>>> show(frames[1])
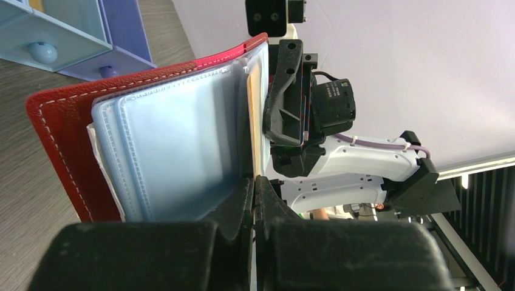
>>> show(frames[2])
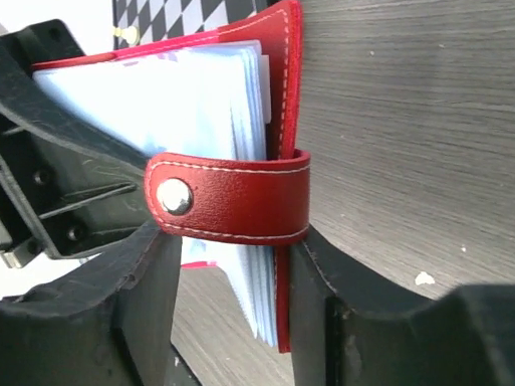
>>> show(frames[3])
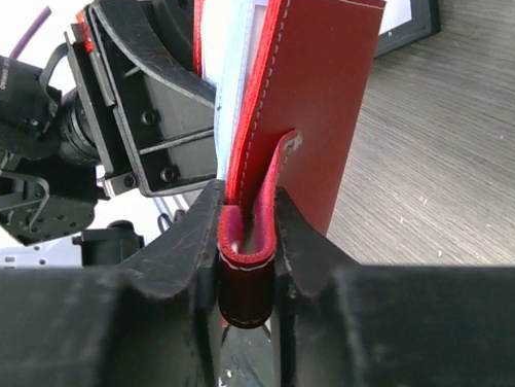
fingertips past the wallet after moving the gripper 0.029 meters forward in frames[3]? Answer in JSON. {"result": true}
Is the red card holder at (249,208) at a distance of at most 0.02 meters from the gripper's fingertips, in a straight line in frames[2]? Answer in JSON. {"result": false}
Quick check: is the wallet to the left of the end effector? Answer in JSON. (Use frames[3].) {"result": false}
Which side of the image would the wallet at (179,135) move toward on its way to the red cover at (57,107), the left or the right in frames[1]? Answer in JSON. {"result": "left"}
